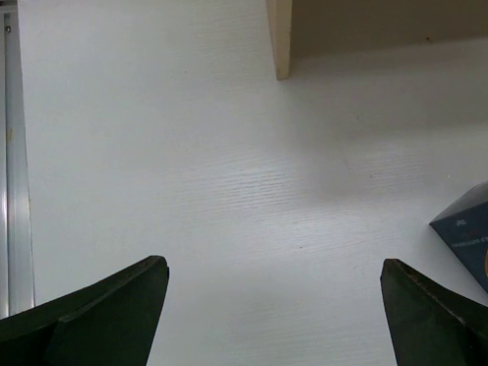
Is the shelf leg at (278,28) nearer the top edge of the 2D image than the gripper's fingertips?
Yes.
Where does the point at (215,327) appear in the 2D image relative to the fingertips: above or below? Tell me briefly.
In the 2D image, the point at (215,327) is below the fingertips.
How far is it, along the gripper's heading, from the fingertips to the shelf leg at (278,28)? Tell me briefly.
The axial distance from the jaws to the shelf leg at (278,28) is 30.1 centimetres.
